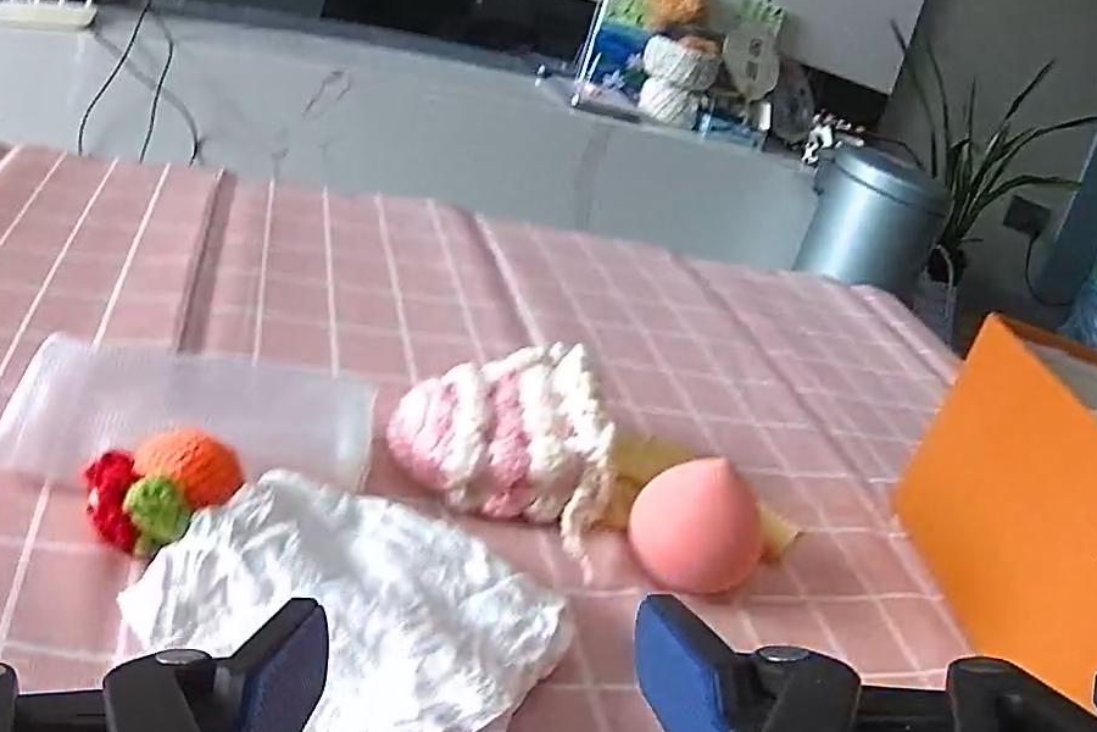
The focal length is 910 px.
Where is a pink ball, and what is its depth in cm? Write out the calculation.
Position in the image: (696, 523)
Opposite edges: (681, 466), (707, 594)
Apparent size = √((707 - 681)² + (594 - 466)²) = 131 px
Real size ≈ 5.0 cm
Distance = focal length × real size / apparent size = 910 × 5.0 / 131 = 34.7 cm
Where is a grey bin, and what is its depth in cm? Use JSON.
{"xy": [879, 215], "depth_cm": 152.5}
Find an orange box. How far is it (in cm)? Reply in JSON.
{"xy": [1056, 545], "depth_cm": 32.0}
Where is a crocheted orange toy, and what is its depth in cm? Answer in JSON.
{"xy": [209, 473], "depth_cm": 28.5}
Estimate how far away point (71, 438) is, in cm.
31.6
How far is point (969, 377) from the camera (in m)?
0.40
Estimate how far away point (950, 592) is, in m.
0.39
